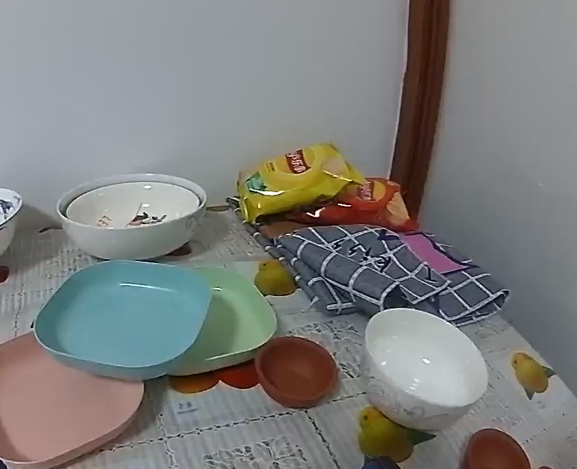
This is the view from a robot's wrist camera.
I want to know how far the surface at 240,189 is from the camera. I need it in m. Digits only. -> 0.642
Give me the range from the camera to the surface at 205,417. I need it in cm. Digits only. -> 31.1
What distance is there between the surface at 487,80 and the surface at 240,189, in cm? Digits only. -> 48.3
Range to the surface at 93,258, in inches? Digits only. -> 19.7
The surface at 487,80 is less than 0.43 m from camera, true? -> no
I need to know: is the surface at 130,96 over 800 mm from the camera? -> no
